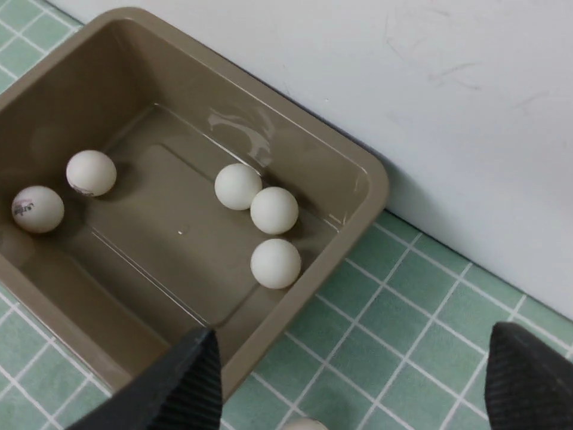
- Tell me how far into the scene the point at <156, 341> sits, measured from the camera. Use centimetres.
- Around 42.9 centimetres
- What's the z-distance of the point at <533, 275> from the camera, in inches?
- Around 14.8 inches
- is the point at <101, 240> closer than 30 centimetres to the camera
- No
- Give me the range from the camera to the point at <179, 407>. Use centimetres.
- Around 9.6 centimetres
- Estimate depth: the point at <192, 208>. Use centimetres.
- Around 48.0 centimetres
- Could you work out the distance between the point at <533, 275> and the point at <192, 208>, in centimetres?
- Around 28.3 centimetres
